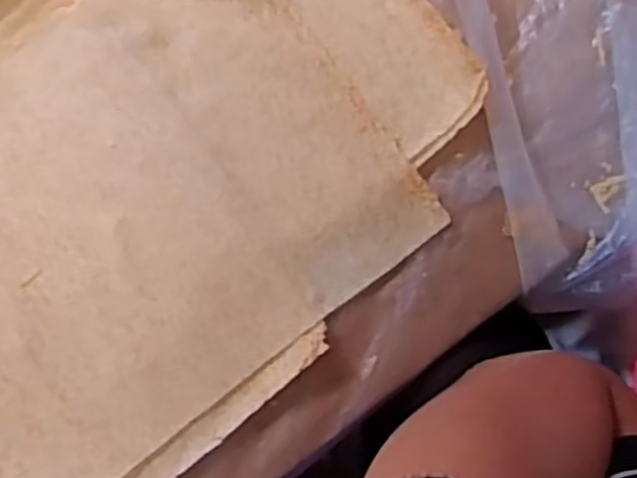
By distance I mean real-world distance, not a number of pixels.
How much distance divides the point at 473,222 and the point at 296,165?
0.111 m

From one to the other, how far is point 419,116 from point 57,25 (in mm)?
226

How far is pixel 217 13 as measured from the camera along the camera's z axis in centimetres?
45.2

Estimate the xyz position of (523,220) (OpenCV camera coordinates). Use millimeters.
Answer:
(122, -11, 428)

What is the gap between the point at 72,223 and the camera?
1.435 ft

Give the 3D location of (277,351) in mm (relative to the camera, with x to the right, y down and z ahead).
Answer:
(-23, 65, 429)

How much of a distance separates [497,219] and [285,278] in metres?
0.130

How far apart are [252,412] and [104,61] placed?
22.6 cm

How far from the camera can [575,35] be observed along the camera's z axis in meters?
0.438

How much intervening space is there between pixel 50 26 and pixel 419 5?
223 millimetres

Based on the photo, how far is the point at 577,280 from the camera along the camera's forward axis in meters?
0.432

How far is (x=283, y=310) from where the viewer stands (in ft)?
1.406

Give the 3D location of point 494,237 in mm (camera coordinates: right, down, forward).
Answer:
(105, -1, 430)

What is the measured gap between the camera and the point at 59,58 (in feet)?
1.471

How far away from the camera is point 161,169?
17.31 inches

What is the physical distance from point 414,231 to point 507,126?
0.271 ft

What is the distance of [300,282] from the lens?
16.99 inches

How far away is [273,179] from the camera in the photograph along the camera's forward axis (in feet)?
1.441
